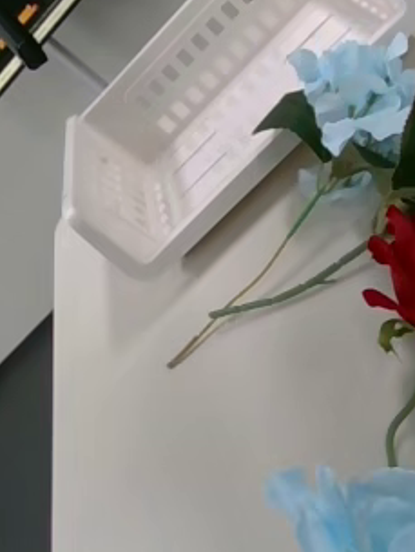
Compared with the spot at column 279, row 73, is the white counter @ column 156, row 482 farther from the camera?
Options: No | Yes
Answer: No
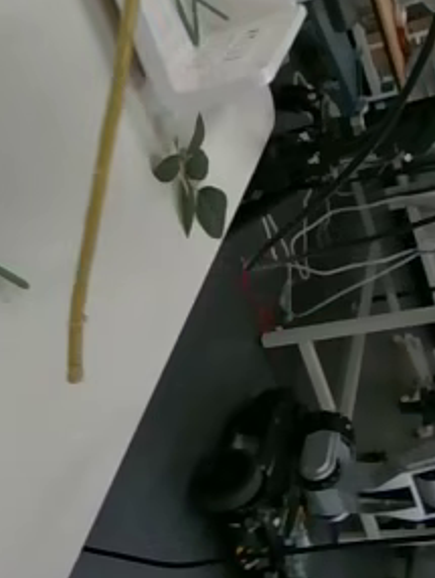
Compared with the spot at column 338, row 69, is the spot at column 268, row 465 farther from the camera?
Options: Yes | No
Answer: No
